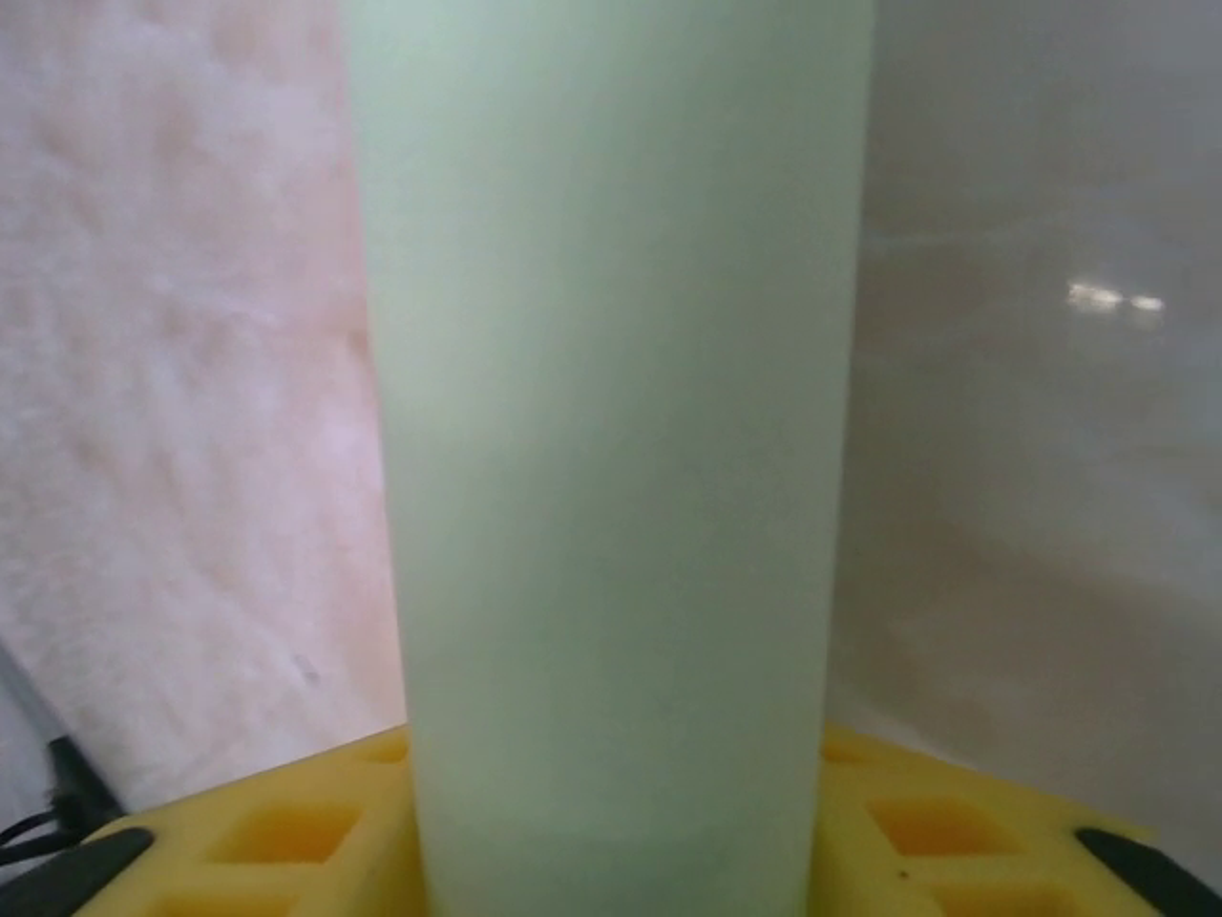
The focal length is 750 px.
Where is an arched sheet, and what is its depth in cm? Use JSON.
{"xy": [611, 440], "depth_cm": 5.2}
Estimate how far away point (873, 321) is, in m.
0.091
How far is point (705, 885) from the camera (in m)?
0.060
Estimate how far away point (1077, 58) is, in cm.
7.3
